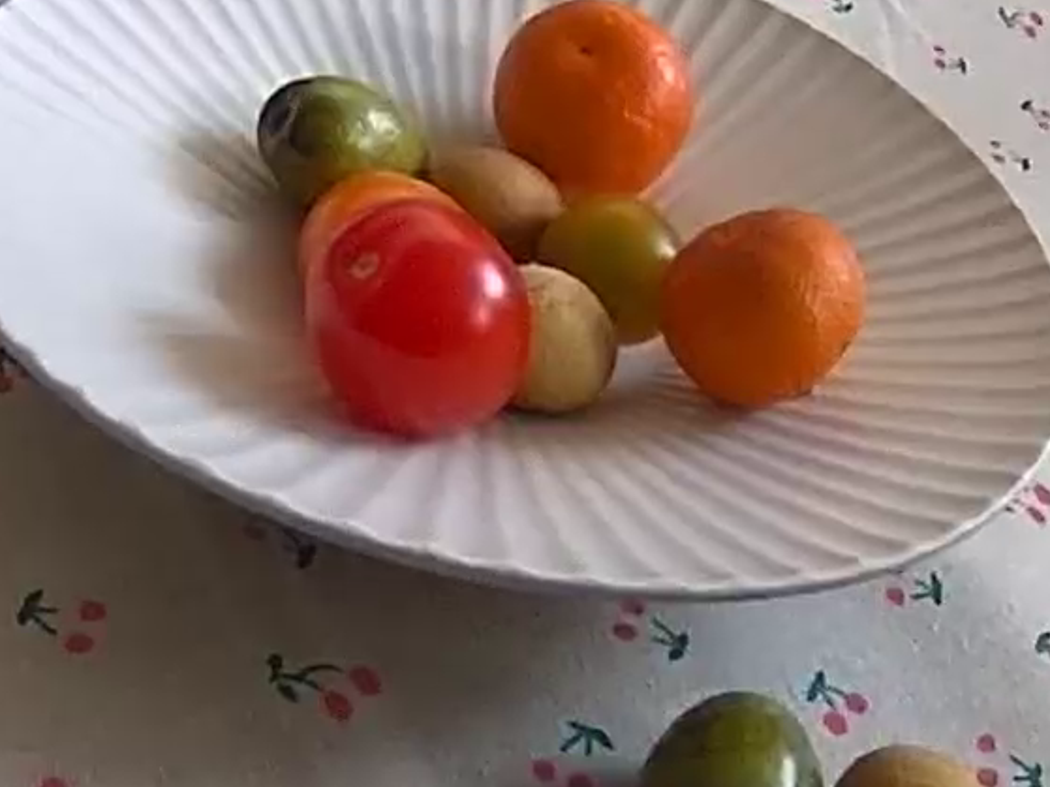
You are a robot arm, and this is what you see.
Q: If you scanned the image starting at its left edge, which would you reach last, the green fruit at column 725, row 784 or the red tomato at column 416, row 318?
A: the green fruit
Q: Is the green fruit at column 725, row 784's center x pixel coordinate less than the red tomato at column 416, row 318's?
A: no
